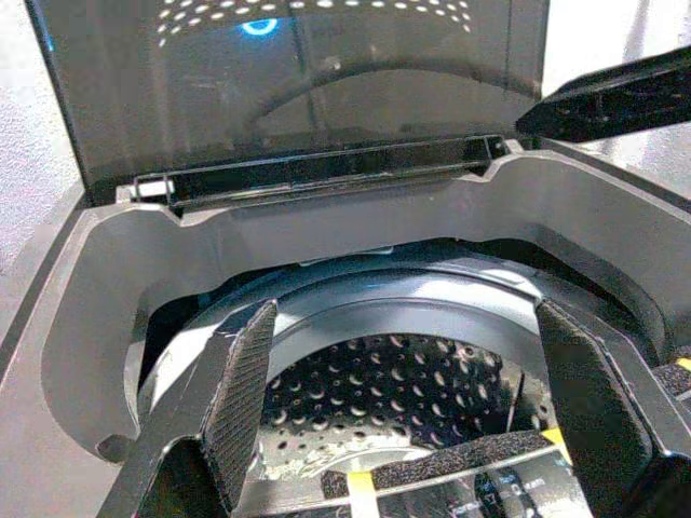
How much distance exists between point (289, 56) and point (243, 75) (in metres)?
0.042

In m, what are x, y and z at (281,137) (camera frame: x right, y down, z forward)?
(-0.062, -0.107, 0.393)

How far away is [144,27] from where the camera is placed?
321 mm

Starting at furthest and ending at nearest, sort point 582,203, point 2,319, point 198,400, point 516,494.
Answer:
point 582,203
point 2,319
point 516,494
point 198,400

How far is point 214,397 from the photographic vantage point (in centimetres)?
7.2

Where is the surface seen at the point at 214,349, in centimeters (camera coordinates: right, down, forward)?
(-2.6, 1.7, 8.3)

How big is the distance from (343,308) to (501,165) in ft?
0.746

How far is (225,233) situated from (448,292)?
25.5cm

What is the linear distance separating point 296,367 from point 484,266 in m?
0.241

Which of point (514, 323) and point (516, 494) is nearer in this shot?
point (516, 494)

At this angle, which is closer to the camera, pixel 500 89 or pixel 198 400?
pixel 198 400

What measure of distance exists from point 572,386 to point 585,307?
35.9 cm

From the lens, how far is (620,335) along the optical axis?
3.37 inches

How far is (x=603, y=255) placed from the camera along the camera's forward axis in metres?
0.379

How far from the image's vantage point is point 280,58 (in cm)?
36.4

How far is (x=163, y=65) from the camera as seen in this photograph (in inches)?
13.22

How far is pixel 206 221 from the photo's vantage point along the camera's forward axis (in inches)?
14.22

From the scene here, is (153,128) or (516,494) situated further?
(153,128)

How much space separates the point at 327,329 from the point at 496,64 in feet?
1.078

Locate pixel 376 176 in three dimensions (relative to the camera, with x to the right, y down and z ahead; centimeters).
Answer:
(2.4, -7.5, 40.9)

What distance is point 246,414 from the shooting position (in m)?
0.087

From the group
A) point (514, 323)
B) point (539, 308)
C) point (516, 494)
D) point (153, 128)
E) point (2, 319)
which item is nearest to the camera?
point (539, 308)

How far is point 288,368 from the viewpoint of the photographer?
0.500 meters
